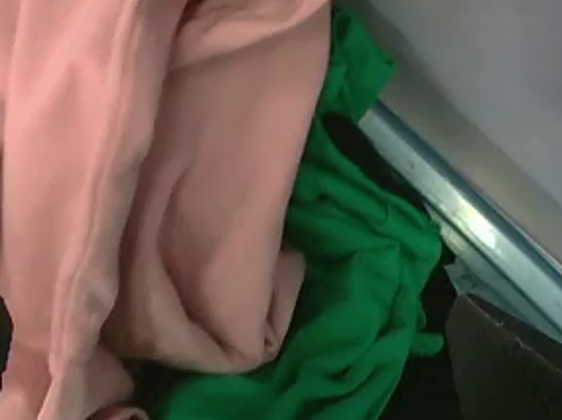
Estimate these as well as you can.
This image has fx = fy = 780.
**Say which is nearer to the lens: pixel x=472, y=403 or pixel x=188, y=131. Answer in JSON.**
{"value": "pixel x=472, y=403"}

**Straight-line distance, pixel x=42, y=393 to pixel x=472, y=403, in centimeters? Answer in JSON.**
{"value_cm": 12.4}

**i need the depth for pixel x=56, y=154
Answer in centimeters. Answer in JSON.**
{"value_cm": 19.0}

**the depth at pixel x=146, y=369, in centimeters? Answer in JSON.**
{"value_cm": 23.1}

**what is distance of pixel x=444, y=18 to the camera
Answer in centimeters. Answer in JSON.**
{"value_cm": 20.4}

**Distance, pixel x=156, y=219 to pixel x=56, y=154, in centimeters? Answer in JSON.**
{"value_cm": 3.2}

**the depth at pixel x=42, y=393, in centimeters? Answer in JSON.**
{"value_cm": 20.8}

